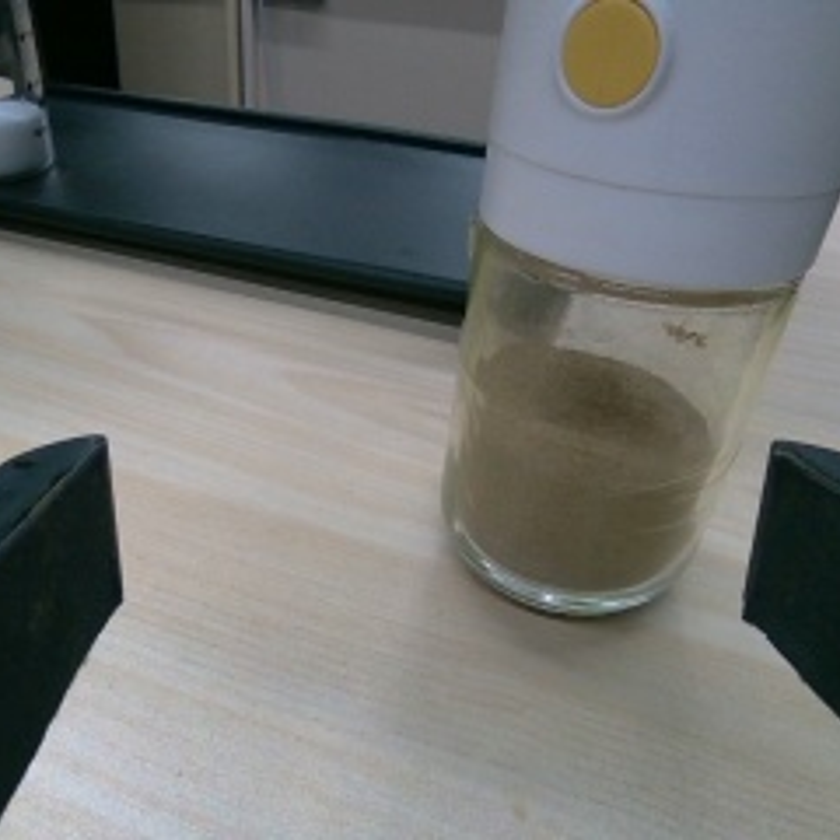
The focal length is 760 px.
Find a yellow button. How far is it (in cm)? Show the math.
Location: (610, 43)
Edge pixels: (565, 54), (659, 54)
Apparent span = 659 - 565 = 94 px
Real span ≈ 1.3 cm
Depth = focal length × real span / apparent span = 760 × 1.3 / 94 = 10.5 cm
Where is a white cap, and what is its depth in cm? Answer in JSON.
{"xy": [677, 131], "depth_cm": 10.7}
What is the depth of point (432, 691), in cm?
15.3
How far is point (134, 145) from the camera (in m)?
0.432
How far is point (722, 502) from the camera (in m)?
0.206
